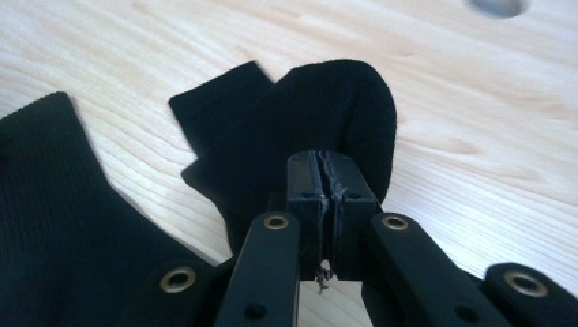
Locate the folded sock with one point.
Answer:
(327, 108)

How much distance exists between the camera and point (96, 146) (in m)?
0.196

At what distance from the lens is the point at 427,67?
0.732ft

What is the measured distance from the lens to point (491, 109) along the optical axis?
0.204 meters

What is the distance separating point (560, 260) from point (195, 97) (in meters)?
0.239

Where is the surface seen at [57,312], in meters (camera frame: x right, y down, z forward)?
(-0.115, 0.075, 0.147)

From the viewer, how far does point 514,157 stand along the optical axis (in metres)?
0.186

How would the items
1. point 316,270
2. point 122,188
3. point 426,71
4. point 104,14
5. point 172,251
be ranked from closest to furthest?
point 316,270
point 172,251
point 122,188
point 426,71
point 104,14

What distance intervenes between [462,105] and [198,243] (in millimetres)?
196

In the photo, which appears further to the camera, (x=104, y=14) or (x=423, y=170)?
(x=104, y=14)

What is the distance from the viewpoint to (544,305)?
0.050 m

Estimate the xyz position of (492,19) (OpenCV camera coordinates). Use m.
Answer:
(0.172, -0.121, 0.247)

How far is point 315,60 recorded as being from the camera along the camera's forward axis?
0.229 meters

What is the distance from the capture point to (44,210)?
171 mm

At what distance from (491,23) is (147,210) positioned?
29.9cm

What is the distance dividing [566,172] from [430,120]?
85 millimetres

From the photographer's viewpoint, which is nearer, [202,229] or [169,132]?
[202,229]

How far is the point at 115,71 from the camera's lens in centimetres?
22.8
